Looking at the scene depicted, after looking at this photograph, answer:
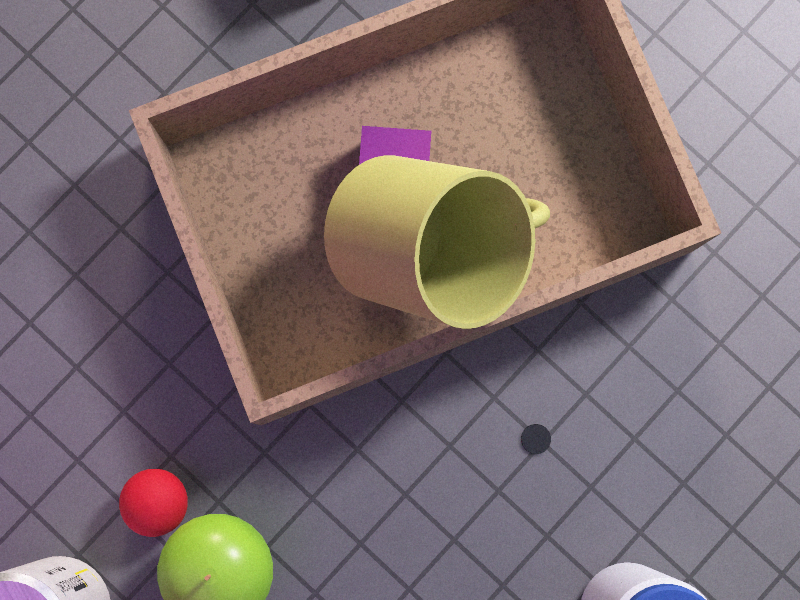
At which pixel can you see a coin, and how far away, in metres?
[536, 439], 0.840 metres

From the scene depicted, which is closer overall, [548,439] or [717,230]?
[717,230]

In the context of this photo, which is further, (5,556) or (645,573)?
(5,556)

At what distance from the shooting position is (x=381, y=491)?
83.7 cm

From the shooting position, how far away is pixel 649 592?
706 mm

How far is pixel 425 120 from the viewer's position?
86.2cm

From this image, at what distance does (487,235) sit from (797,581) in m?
0.30

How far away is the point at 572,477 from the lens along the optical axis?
2.756 feet

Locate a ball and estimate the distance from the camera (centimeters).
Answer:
(153, 502), 79.3 centimeters

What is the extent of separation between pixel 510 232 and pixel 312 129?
169mm

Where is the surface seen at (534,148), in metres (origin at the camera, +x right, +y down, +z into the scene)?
(0.088, -0.099, 0.861)

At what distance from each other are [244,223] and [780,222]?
349mm

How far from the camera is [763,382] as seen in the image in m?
0.85

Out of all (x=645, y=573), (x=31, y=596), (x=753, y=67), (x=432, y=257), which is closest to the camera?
(x=31, y=596)

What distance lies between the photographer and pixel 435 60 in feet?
2.84

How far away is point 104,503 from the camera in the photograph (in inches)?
32.79

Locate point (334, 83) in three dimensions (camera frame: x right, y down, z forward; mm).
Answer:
(-43, -142, 864)

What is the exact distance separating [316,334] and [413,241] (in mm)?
162

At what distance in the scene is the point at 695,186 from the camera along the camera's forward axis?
30.97 inches
